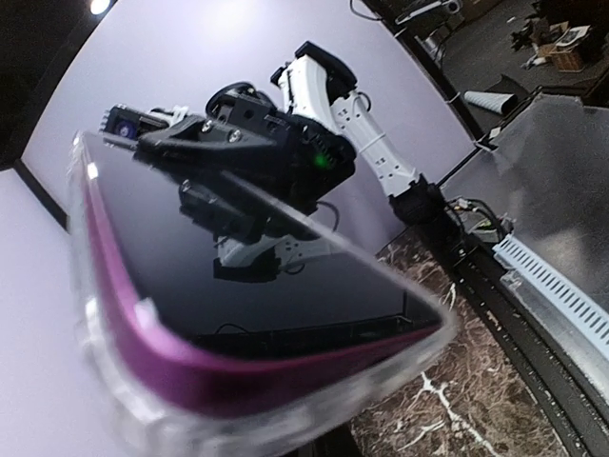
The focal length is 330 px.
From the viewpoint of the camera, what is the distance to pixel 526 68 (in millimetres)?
2525

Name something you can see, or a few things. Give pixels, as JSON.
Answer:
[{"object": "phone", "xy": [248, 276]}]

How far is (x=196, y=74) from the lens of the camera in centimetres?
69.7

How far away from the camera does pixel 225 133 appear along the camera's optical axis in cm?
18.2

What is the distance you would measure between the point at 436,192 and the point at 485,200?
15.0 cm

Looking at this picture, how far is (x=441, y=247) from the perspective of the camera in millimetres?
588

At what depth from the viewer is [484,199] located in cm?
58.8

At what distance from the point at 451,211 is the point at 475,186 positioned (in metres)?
0.095

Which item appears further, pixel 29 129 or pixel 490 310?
pixel 29 129

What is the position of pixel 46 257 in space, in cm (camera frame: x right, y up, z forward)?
(-69.2, -7.7, 71.7)

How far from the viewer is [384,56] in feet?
2.220

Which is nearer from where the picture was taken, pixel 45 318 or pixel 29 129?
pixel 45 318

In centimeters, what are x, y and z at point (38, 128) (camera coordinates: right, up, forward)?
(-77.2, 30.4, 73.2)

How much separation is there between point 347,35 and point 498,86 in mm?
3073

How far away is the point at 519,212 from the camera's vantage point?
1.586 feet

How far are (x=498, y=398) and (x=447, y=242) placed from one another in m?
0.336

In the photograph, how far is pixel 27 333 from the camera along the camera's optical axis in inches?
21.36
